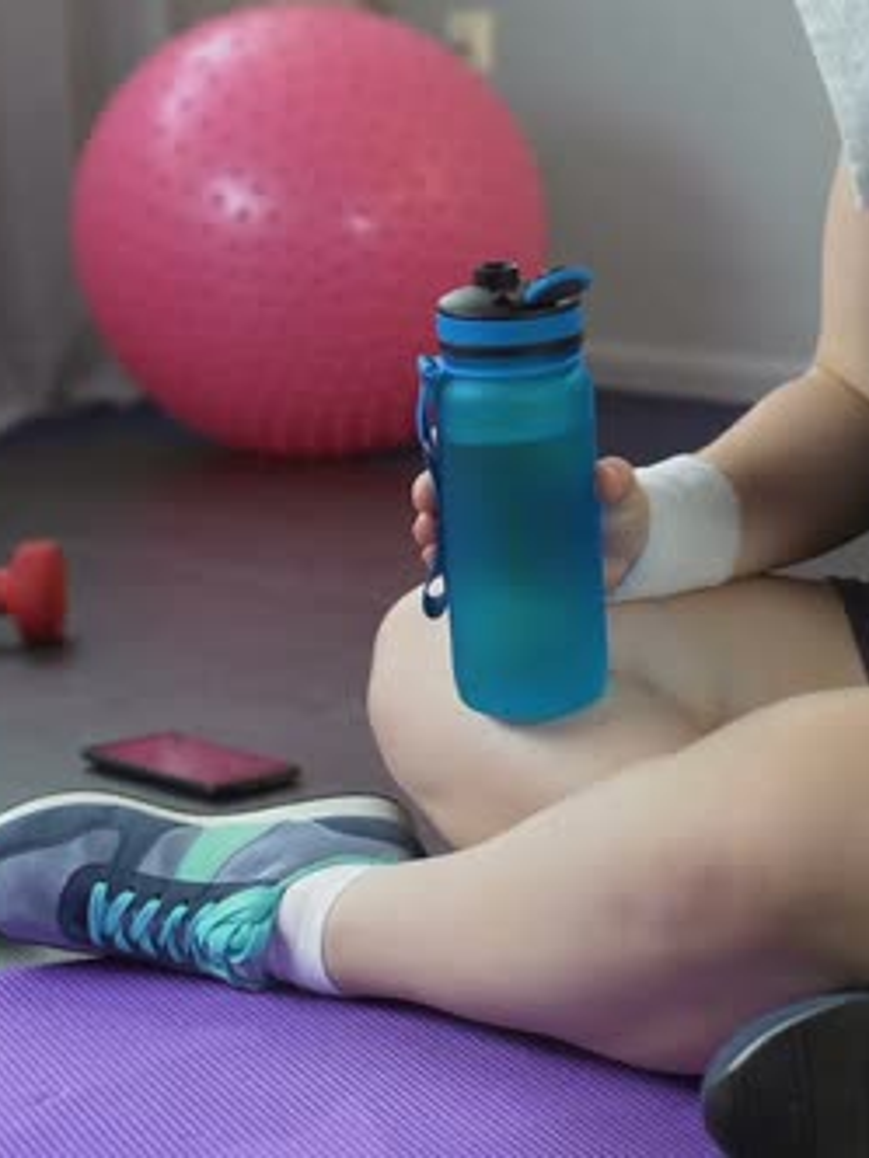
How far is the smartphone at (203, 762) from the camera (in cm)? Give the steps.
Edge pixels: (94, 743), (282, 789)
Real size across the view ≈ 12.0 cm
Size in pixels = sqrt((282 - 94)^2 + (789 - 743)^2) = 194 px
Focal length ≈ 2680 px
Distance = focal length * real size / size in pixels = 2680 * 12.0 / 194 = 165.8 cm
